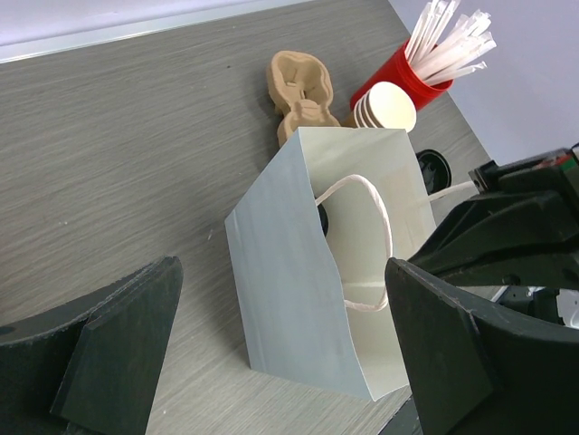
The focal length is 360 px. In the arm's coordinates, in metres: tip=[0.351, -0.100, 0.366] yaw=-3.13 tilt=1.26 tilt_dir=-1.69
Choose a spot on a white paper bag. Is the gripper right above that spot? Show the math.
White paper bag: at (296, 274)
Going straight down, the gripper lands at: (180, 321)
Offset right in the image ≈ 0.072 m
Offset up in the image ≈ 0.029 m
Image right, in the arm's axes = (cos(yaw), sin(yaw)) = (cos(-3.13), sin(-3.13)) = (-1.000, -0.012)
Image up, in the arm's axes = (-sin(yaw), cos(yaw)) = (0.012, -1.000)
Move = offset right × image right + offset up × image up = 0.072 × (-1.000, -0.012) + 0.029 × (0.012, -1.000) = (-0.072, -0.030) m
Target = tip + move = (0.351, -0.100) + (-0.072, -0.030) = (0.279, -0.130) m
Length of the move = √((-0.072)² + (-0.030)²) = 0.078 m
Lined up (within 0.02 m)? 0.078 ≥ 0.02, so no
